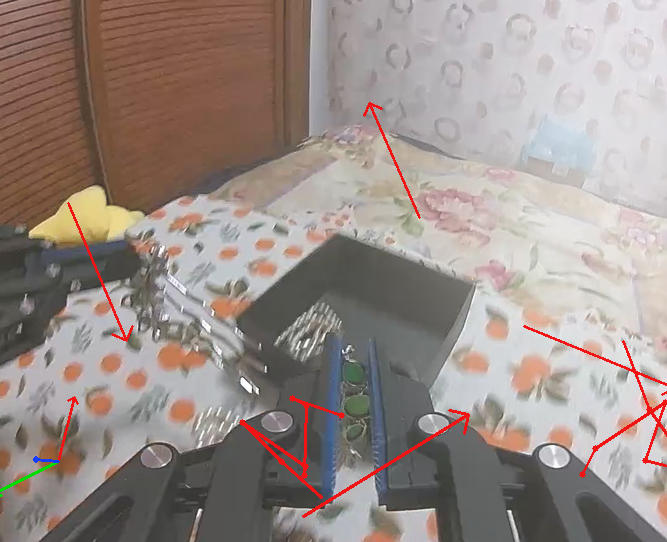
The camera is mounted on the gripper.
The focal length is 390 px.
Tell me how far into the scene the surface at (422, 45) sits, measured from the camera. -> roughly 178.0 cm
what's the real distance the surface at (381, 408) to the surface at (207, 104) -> roughly 115.3 cm
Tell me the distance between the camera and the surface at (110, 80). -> roughly 72.8 cm
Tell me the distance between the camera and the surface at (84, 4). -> roughly 56.9 cm
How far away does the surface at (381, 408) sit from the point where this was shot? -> roughly 8.8 cm
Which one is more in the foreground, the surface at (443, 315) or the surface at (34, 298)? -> the surface at (34, 298)
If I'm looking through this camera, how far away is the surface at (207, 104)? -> roughly 103.8 cm
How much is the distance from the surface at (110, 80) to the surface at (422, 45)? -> roughly 164.1 cm
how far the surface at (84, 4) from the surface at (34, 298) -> roughly 85.6 cm
